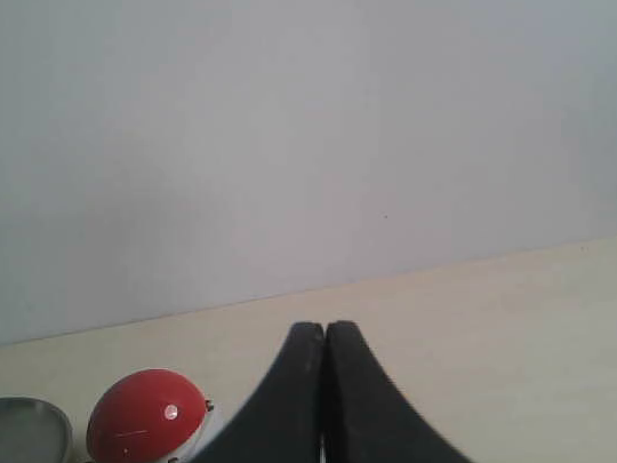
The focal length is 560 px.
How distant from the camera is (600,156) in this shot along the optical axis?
2.291 feet

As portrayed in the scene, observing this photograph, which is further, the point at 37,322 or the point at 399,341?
the point at 37,322

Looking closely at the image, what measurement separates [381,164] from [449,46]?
0.15 meters

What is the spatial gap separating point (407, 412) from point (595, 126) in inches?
27.71

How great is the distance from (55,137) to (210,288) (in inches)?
9.99

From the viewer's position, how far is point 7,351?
71.1 centimetres

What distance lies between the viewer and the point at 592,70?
653 millimetres

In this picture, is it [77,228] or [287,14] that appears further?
[77,228]

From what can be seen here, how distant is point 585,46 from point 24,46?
0.62 m

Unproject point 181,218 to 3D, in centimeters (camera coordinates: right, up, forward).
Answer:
(-15.4, 1.5, 68.5)

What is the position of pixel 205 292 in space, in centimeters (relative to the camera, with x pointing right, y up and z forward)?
(-13.2, -7.7, 72.7)

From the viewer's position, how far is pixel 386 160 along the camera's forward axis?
678 mm

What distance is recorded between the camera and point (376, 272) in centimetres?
73.8

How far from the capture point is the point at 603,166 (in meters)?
0.70

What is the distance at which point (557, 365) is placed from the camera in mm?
515

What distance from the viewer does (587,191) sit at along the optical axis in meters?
0.72
